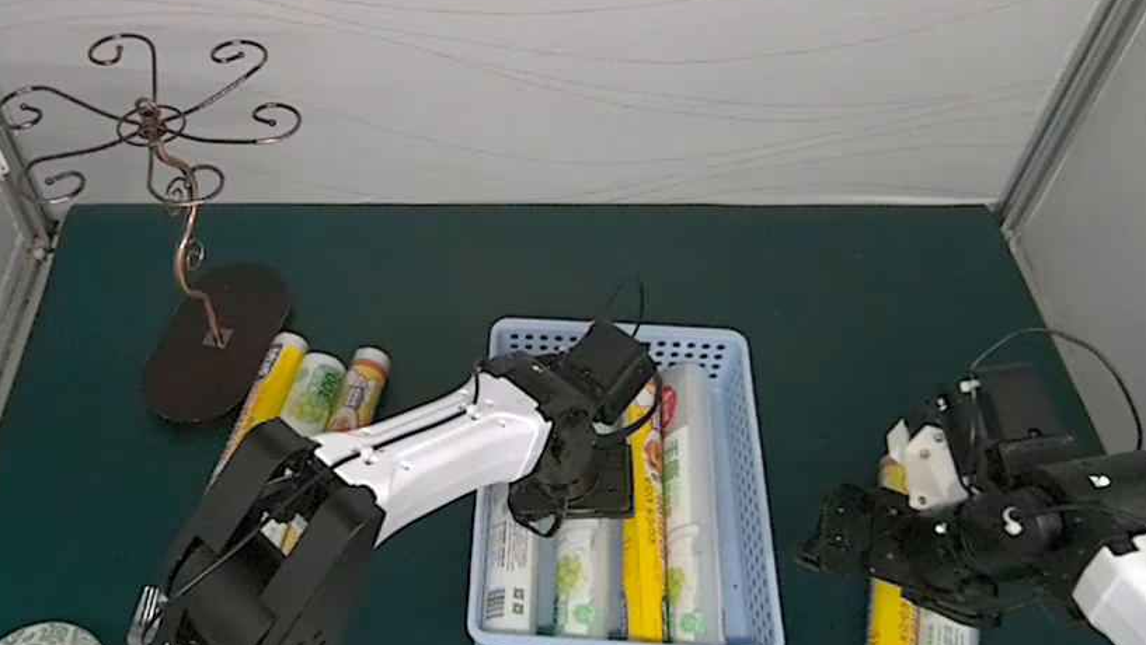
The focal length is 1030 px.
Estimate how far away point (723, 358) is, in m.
1.037
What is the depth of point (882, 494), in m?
0.718
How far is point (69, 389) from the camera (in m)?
1.074
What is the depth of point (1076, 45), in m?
1.097
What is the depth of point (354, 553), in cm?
52.3
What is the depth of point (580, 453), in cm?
75.3
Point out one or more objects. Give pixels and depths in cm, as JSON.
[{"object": "brown metal hook stand", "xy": [202, 368], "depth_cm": 107.6}]
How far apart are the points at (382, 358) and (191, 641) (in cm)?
51.5
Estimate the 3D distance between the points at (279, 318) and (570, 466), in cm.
47.1
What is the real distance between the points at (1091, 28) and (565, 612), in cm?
81.6
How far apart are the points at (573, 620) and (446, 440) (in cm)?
32.3
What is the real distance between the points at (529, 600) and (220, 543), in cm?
39.5
